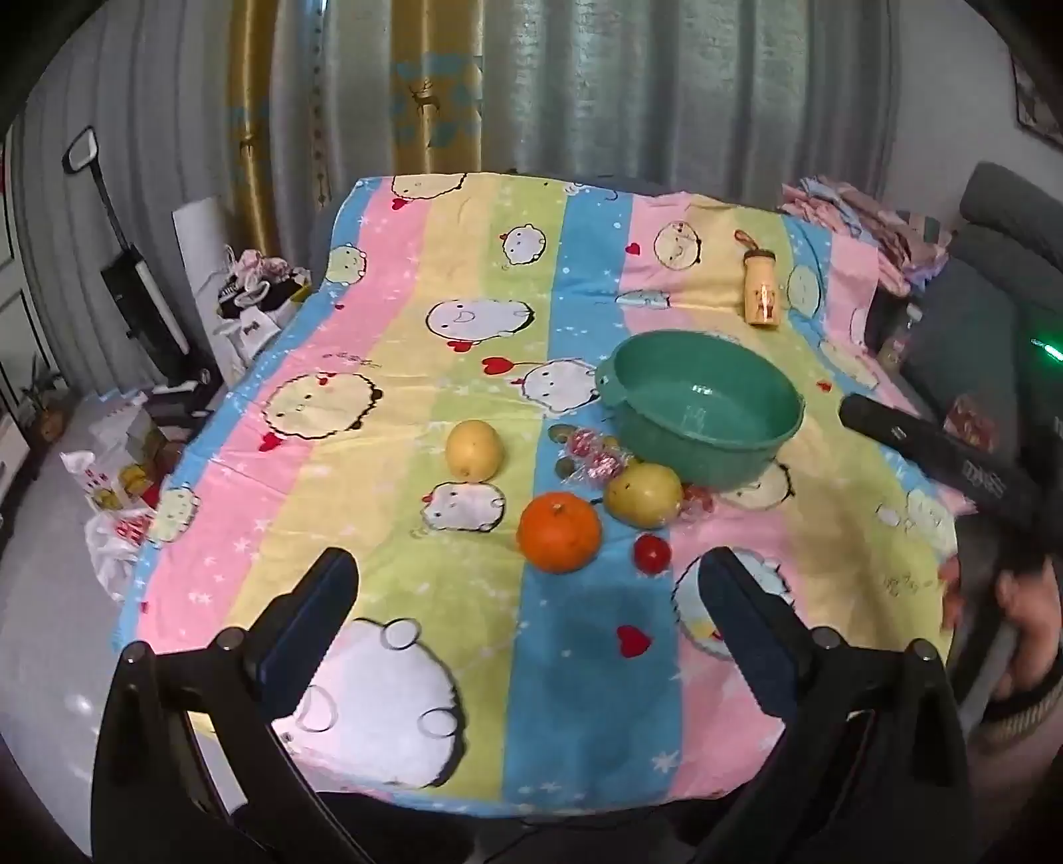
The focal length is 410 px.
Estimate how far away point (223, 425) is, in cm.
37.7
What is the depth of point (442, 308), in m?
0.624
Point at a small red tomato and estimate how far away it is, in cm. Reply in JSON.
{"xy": [652, 553], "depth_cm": 27.6}
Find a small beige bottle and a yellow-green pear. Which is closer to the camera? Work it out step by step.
Small beige bottle: at (763, 288), depth: about 59.6 cm
Yellow-green pear: at (643, 496), depth: about 29.3 cm
Depths: 29.3 < 59.6
Closer to the camera: yellow-green pear
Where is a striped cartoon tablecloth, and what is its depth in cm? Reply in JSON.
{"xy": [399, 373], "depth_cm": 47.5}
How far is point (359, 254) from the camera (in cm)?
64.3
